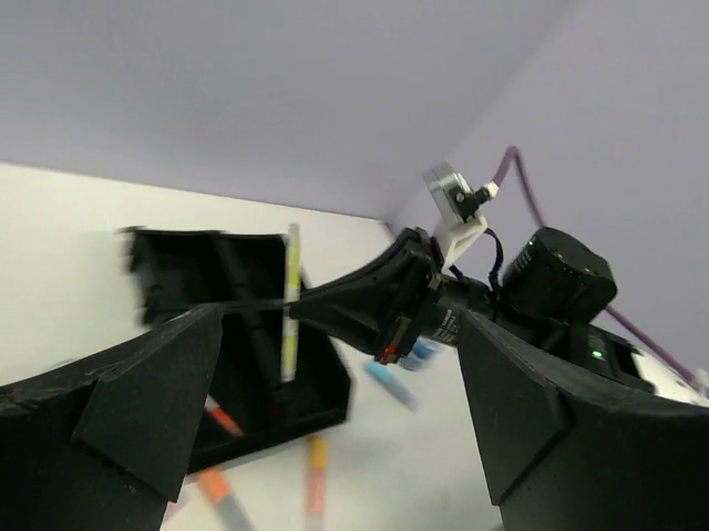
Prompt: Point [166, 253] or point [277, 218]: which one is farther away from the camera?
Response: point [277, 218]

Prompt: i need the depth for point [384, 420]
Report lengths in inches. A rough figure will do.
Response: 28 in

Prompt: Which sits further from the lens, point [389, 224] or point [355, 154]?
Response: point [389, 224]

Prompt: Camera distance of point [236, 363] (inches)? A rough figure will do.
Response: 24 in

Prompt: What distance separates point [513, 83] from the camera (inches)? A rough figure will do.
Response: 35 in

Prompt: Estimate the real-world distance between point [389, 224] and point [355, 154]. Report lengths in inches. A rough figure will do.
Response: 12 in

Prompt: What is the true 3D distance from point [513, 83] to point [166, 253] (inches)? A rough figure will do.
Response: 30 in

